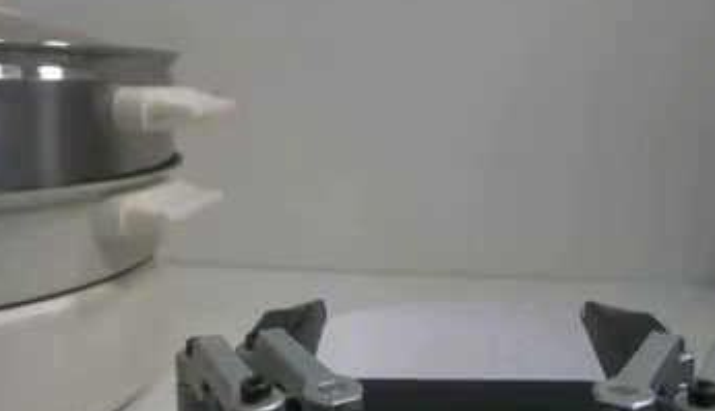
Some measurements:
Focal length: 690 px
the point at (676, 308) distance from lens: 65.4 centimetres
the point at (131, 263) observed depth: 43.6 centimetres
more distant: the point at (133, 207) or the point at (641, 36): the point at (641, 36)
sensor-to-point at (705, 65) distance: 68.0 centimetres
measured depth of the point at (403, 1): 69.4 centimetres
